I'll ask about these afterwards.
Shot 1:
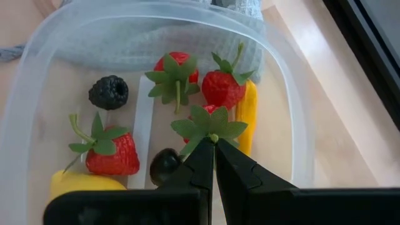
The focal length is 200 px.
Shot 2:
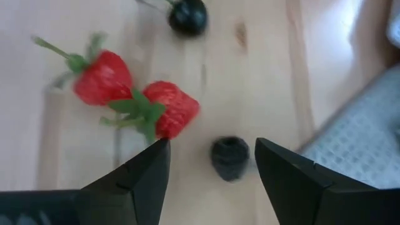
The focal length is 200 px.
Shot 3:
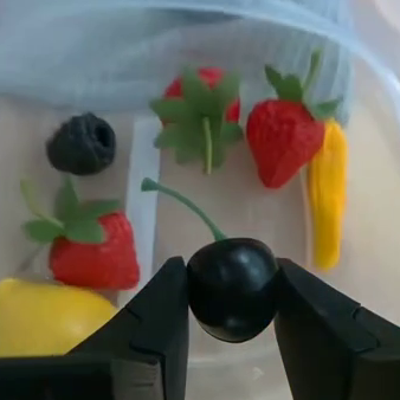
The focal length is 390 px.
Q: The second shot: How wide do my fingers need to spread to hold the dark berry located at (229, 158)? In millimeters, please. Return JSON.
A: {"value_mm": 23}
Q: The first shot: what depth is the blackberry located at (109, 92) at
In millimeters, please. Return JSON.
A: {"value_mm": 131}
